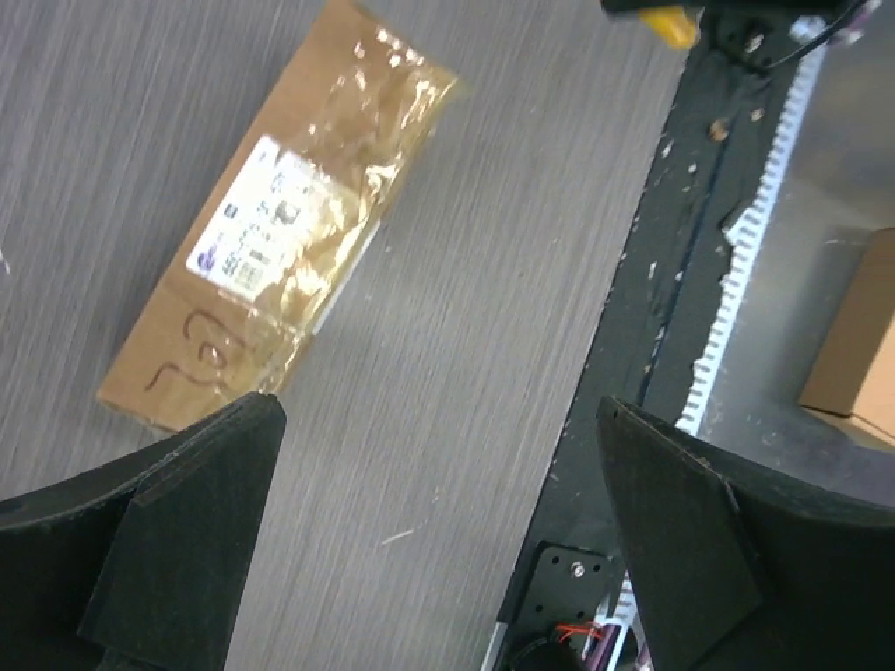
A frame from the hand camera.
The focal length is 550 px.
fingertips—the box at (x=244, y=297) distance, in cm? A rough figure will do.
~16 cm

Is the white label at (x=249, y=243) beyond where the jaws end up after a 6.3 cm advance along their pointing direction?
Yes

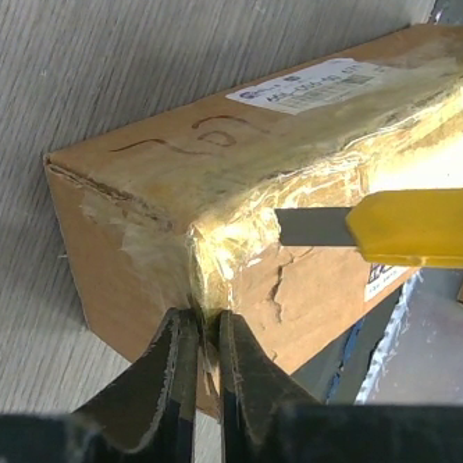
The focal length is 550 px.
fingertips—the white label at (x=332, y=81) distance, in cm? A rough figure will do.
~12 cm

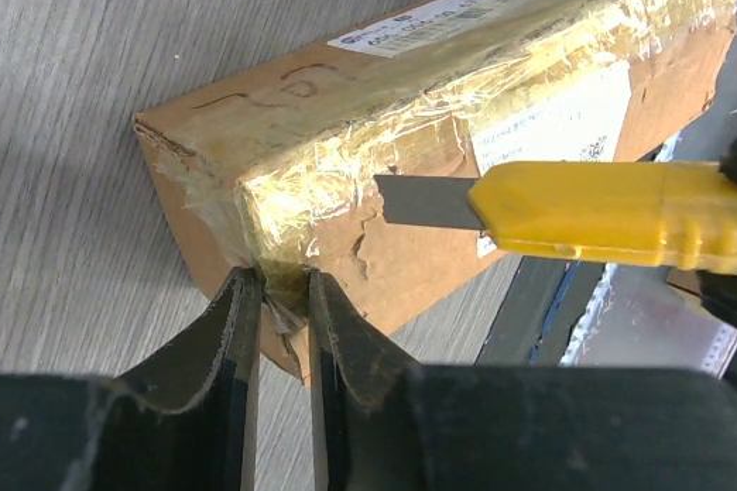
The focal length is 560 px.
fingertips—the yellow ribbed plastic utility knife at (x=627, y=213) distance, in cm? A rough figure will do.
~9 cm

